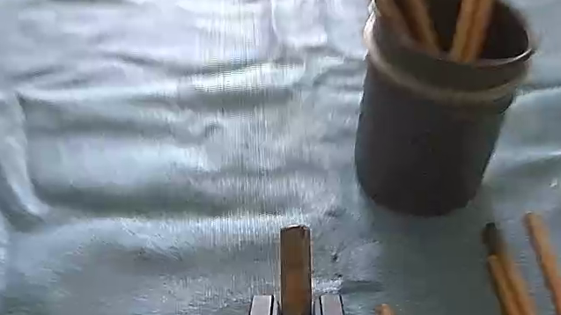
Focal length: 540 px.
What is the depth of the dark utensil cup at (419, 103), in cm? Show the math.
Real size ≈ 7.0 cm
Endpoints: (362, 99), (505, 111)
Apparent size = sqrt((505 - 362)^2 + (111 - 99)^2) = 144 px
Distance from the camera = focal length * real size / apparent size = 540 * 7.0 / 144 = 26.2 cm
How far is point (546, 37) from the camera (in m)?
0.43
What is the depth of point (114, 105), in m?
0.33
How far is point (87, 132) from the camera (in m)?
0.31
